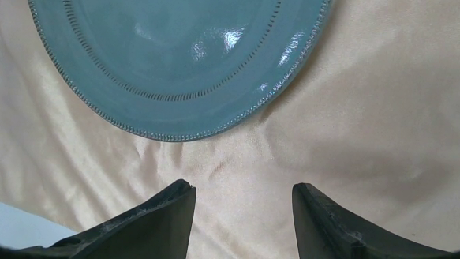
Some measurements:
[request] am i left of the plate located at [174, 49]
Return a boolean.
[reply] false
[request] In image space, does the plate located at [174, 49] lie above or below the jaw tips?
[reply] The plate located at [174, 49] appears above the jaw tips in the picture.
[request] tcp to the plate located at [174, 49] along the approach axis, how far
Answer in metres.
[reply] 0.105 m more.
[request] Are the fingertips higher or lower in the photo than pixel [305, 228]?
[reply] The fingertips are higher in the photo.
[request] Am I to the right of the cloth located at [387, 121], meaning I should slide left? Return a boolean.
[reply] false
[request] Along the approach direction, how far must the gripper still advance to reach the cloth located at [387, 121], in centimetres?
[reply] Approximately 4.7 cm.
